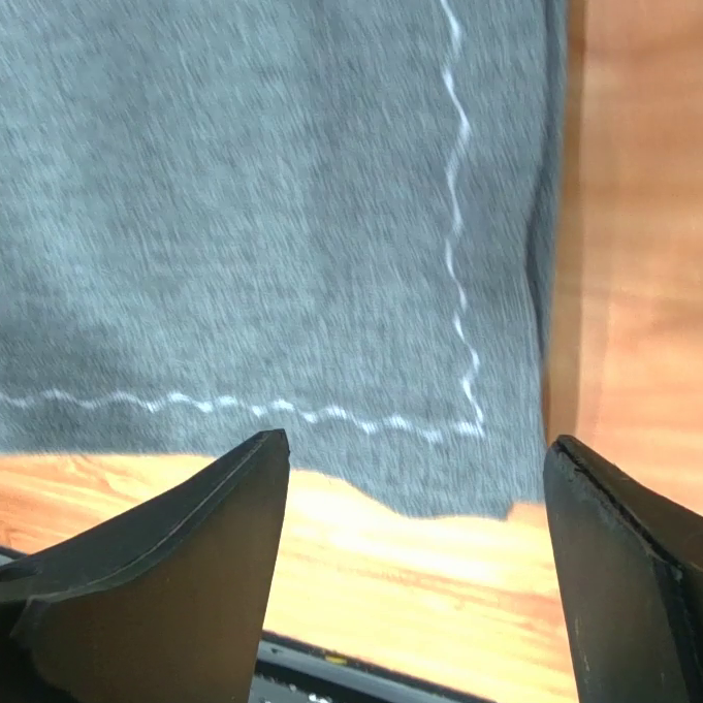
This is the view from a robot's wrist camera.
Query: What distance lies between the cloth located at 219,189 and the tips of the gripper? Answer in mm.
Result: Close to 110mm.
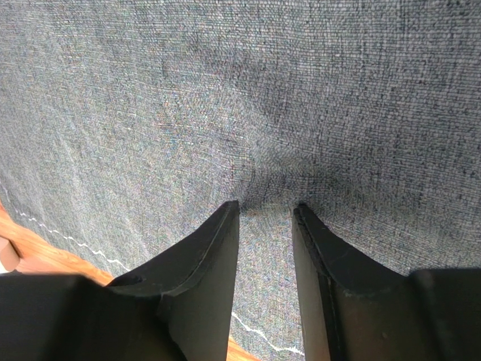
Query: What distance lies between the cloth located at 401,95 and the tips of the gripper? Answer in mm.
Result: Close to 70mm.
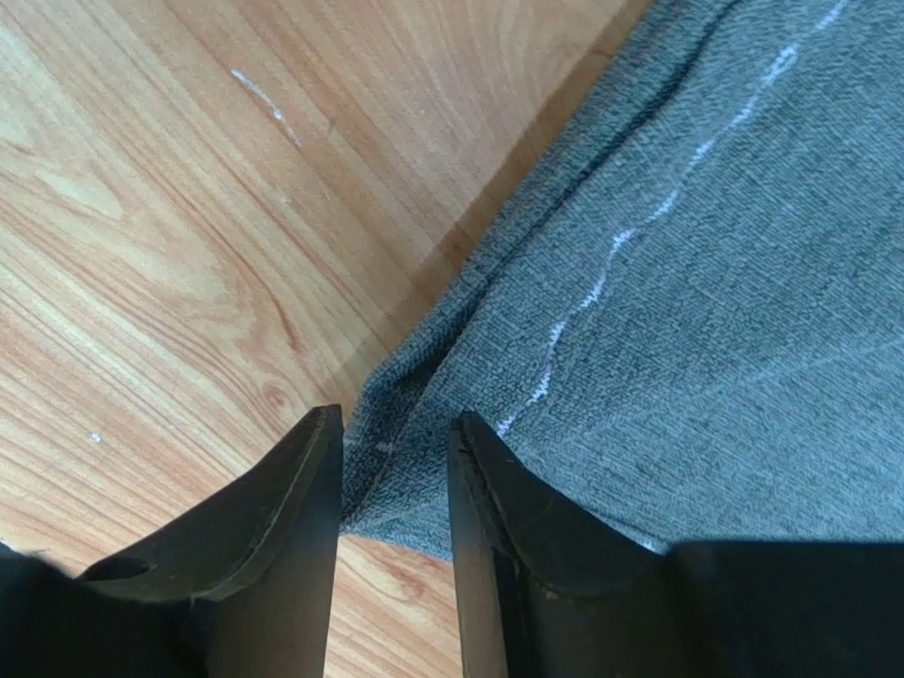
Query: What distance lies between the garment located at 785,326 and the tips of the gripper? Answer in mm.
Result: Close to 107mm.
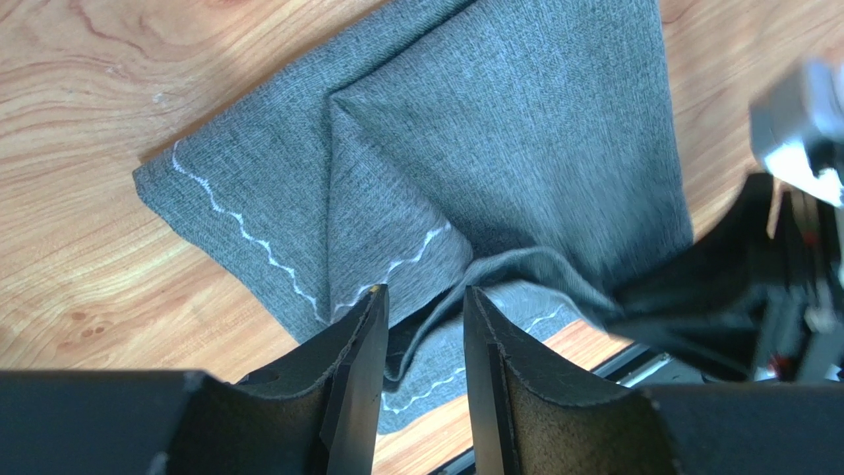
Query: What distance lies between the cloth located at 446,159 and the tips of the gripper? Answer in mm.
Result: Close to 94mm.
